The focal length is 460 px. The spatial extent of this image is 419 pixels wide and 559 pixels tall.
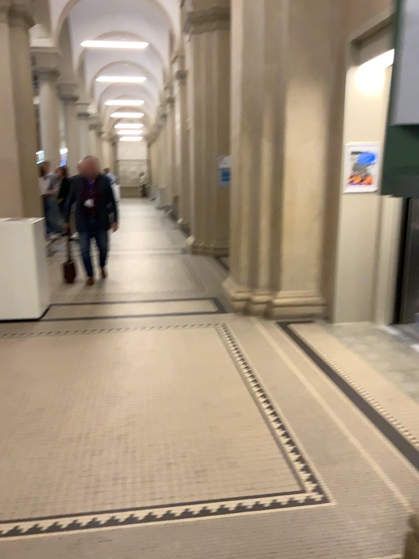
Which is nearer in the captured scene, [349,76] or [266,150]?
[349,76]

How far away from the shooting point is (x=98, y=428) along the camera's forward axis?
271 cm

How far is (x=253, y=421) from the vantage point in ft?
9.14

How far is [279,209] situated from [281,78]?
4.13 feet

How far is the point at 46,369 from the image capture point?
11.7 ft

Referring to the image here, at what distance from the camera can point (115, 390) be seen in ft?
10.5

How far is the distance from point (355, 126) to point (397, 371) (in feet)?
7.48

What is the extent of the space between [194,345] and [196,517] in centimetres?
206

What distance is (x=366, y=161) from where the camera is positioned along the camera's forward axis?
14.1 ft

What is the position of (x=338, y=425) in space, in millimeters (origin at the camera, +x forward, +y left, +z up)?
(2729, -751, -869)

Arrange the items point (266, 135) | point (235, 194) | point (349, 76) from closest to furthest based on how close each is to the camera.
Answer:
point (349, 76), point (266, 135), point (235, 194)

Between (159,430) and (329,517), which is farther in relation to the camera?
(159,430)

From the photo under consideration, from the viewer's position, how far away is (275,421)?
279 cm

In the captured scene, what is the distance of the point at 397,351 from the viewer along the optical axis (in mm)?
3926

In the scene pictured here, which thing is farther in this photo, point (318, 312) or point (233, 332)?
point (318, 312)

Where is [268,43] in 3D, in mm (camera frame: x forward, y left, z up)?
(4453, -556, 2243)

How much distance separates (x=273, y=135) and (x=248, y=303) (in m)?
1.73

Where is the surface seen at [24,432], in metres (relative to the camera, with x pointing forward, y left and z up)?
(2.67, 1.07, -0.89)

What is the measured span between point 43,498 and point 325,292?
3.40m

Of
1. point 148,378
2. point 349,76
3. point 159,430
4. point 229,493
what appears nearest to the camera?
point 229,493

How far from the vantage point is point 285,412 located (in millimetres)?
2883

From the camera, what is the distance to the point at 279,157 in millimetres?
4652

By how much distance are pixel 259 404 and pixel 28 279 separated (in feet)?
8.86
